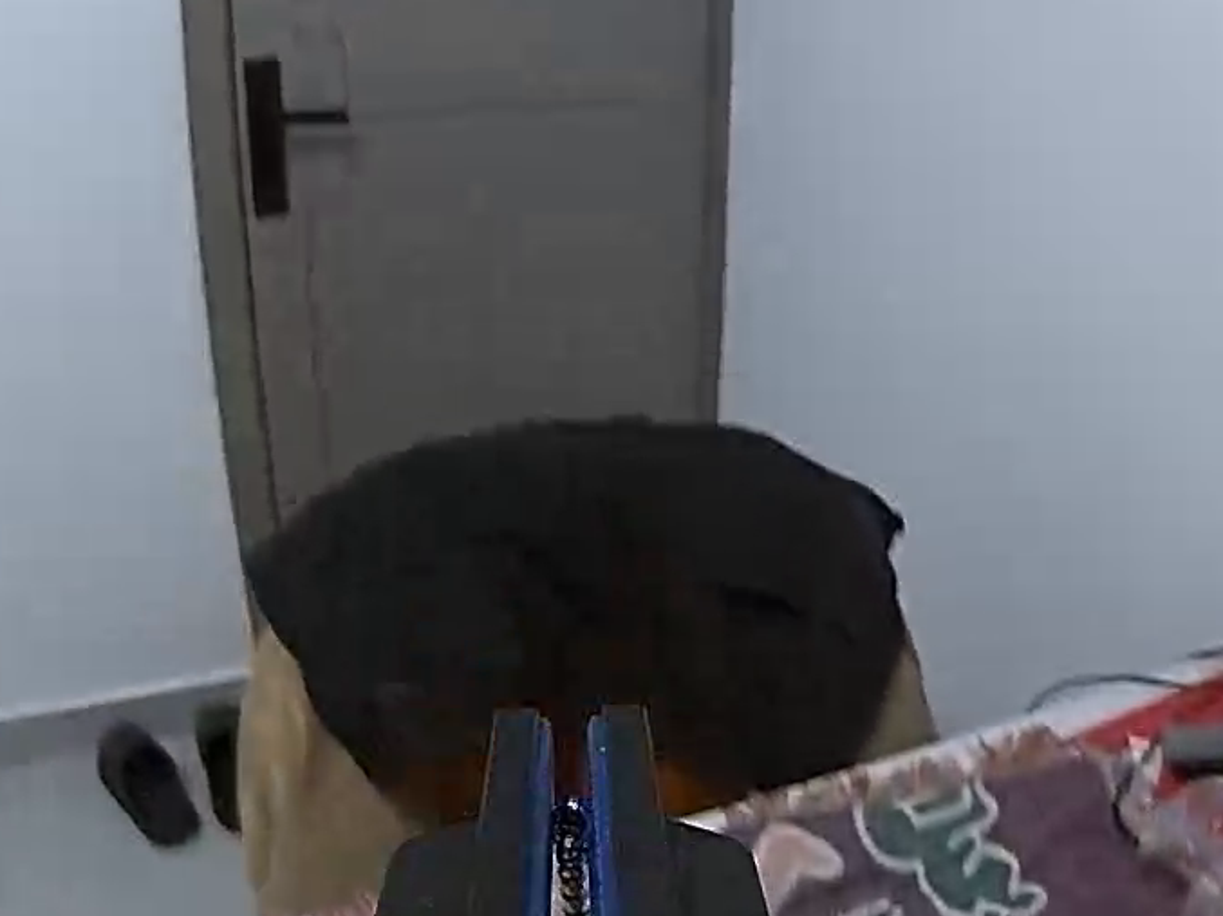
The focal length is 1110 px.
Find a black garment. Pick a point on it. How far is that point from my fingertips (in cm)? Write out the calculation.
Where the fingertips would meet: pixel (558, 740), depth: about 13.1 cm
Black garment: pixel (707, 577), depth: about 80.6 cm
Forward = object depth - fingertip depth = 80.6 - 13.1 = 67.5 cm
Right of the fingertips: about 10.8 cm
Down from the fingertips: about 5.8 cm
Distance = sqrt(forward^2 + right^2 + down^2) = sqrt(67.5^2 + 10.8^2 + 5.8^2) = 68.6 cm
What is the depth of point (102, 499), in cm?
167.9
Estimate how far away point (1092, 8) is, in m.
1.060
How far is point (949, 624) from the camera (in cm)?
150.3
